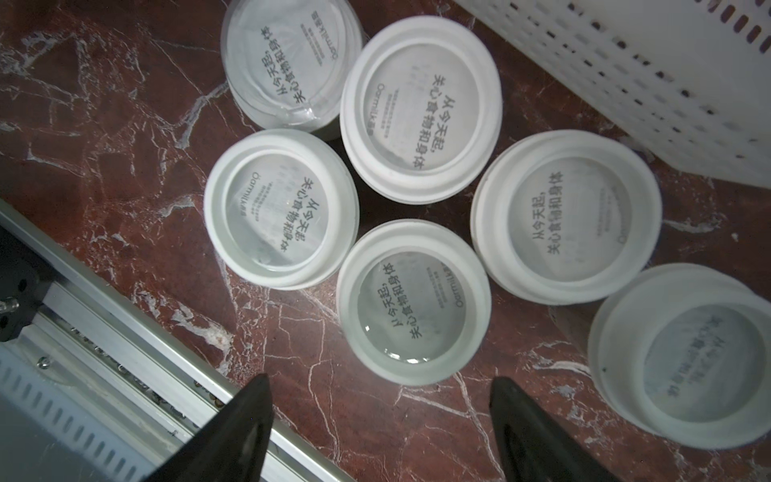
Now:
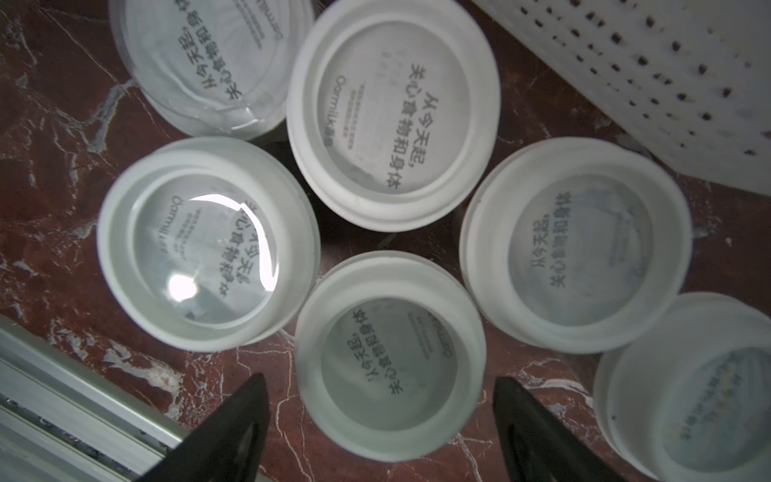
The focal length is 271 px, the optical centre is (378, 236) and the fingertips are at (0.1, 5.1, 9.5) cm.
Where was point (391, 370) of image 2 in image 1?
[412, 318]
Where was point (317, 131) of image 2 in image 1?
[363, 123]
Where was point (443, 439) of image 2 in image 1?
[452, 371]
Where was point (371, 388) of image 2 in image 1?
[396, 332]
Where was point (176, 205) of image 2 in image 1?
[255, 179]
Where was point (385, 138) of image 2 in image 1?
[413, 130]
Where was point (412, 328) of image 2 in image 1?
[430, 281]
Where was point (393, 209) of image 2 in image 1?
[417, 181]
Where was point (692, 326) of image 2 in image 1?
[670, 286]
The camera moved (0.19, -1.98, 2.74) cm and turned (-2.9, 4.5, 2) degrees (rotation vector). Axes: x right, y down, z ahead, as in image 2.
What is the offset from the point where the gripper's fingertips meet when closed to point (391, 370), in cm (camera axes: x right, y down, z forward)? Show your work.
In image 1: (412, 318)
Lens distortion: small
Without the rotation = (412, 318) rotated by (2.9, -4.5, -2) degrees = (393, 302)
Parallax in y = 302 - 370 = -68 px
Pixels from centre = 302 - 236 = 66 px
Depth = (focal length * move down - pixels from centre * move ahead) / parallax = (271 * (-1.98) - 66 * 2.74) / (-68) = (-536.58 - 180.84) / (-68) = -717.42 / (-68) = 10.6 cm
Right of the camera ~ 0.5 cm
Down from the camera ~ 4.9 cm
From the fingertips = (right, down, depth) - fingertips = (0.5, 4.9, 10.6) - (0.1, 5.1, 9.5) = (0.4, -0.2, 1.1) cm
Between the fingers? maybe
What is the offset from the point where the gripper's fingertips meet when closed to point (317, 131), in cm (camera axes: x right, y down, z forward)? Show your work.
In image 1: (363, 123)
Lens distortion: small, but non-square pixels can throw off triangulation
Depth ~ 8.7 cm
Right of the camera ~ -1.9 cm
Down from the camera ~ -3.1 cm
From the fingertips = (right, down, depth) - fingertips = (-1.9, -3.1, 8.7) - (0.1, 5.1, 9.5) = (-2.0, -8.2, -0.8) cm
Between the fingers? no
